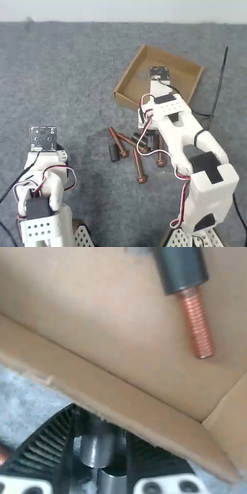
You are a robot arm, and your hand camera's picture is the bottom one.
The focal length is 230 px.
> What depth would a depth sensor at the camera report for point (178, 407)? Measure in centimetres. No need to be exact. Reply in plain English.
It's 12 centimetres away.
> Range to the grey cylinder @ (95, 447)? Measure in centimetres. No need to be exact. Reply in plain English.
I'd estimate 11 centimetres.
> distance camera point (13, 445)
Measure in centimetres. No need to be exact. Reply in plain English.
Maybe 12 centimetres.
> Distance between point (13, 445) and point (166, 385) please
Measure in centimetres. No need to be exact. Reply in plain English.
9 centimetres or so.
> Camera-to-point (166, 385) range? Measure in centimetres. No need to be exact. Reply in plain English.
I'd estimate 11 centimetres.
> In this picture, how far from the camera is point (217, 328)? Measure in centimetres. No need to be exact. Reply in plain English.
11 centimetres.
